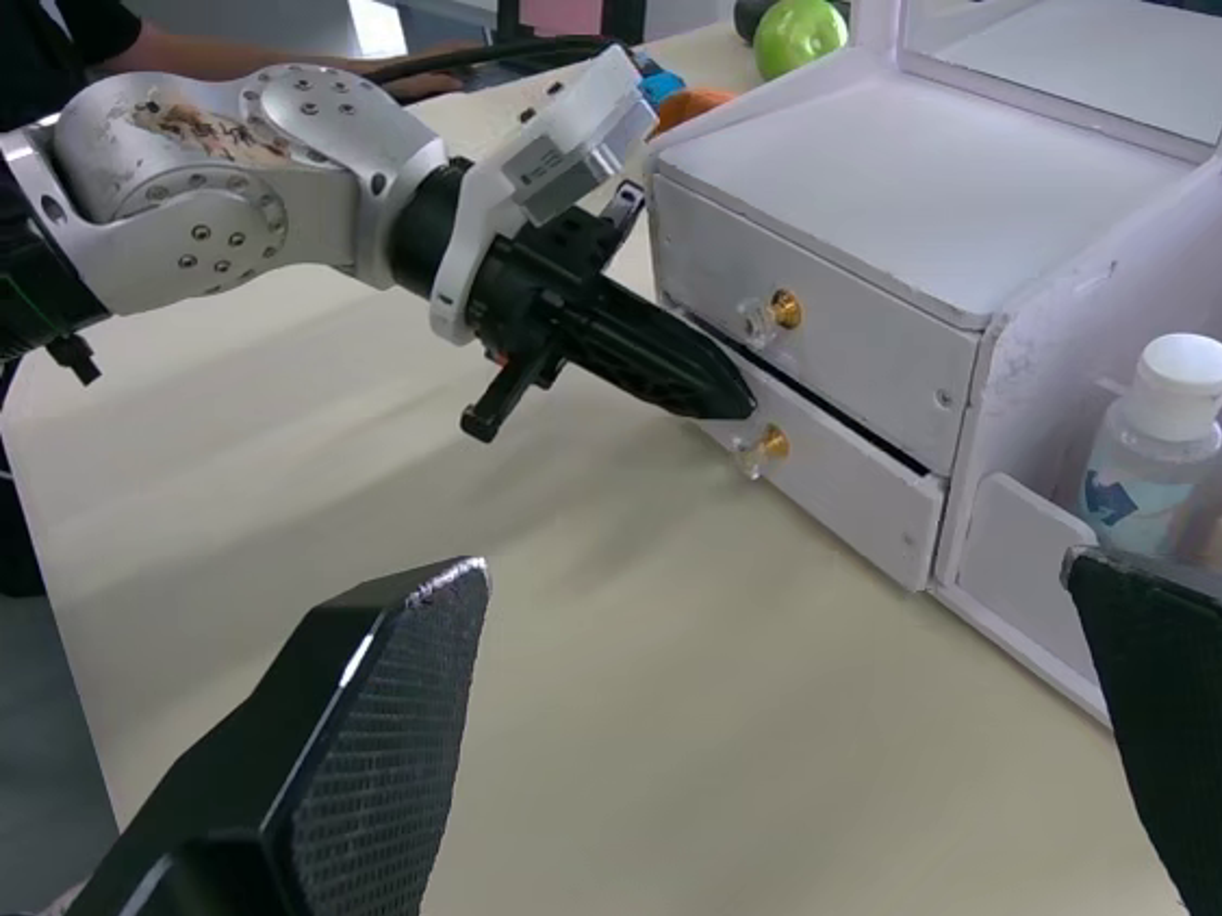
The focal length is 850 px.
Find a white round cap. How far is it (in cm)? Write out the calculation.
Position in the image: (1188, 370)
Edge pixels: (1160, 439), (1200, 336)
Span in the image = √((1200 − 1160)² + (439 − 336)²) = 110 px
Physical span ≈ 3.0 cm
Depth = focal length × physical span ÷ span in the image = 850 × 3.0 ÷ 110 = 23.2 cm
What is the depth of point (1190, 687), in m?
0.08
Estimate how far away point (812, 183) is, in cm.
29.2
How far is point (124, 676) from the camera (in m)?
0.30
